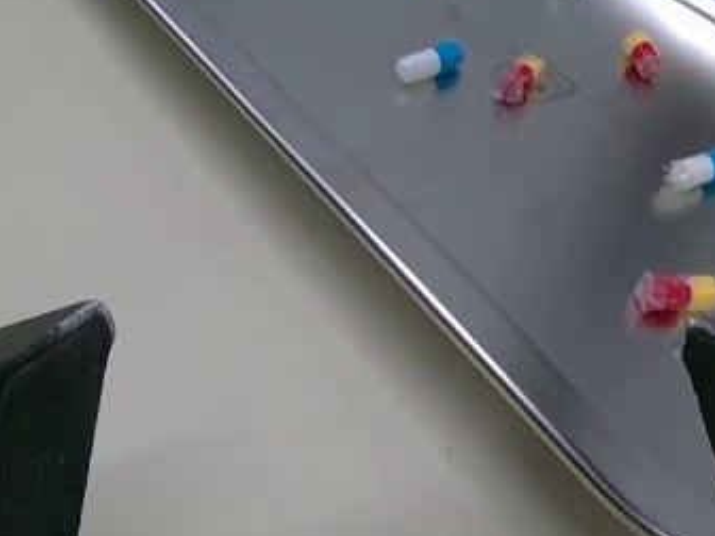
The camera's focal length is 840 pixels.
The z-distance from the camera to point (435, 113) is twenty-three centimetres.
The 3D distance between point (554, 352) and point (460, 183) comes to five centimetres.
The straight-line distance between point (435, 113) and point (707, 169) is seven centimetres.
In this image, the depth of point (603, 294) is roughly nineteen centimetres.
